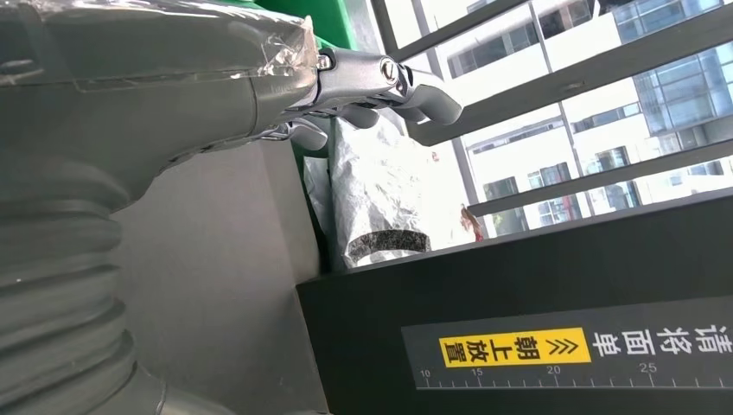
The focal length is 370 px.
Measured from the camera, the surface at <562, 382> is 9 inches away.
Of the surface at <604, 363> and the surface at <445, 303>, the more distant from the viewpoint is the surface at <445, 303>.
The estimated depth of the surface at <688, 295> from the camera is 8 inches.
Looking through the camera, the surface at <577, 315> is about 9 inches away.
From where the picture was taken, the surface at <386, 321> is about 12 inches away.
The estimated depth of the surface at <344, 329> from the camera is 13 inches.
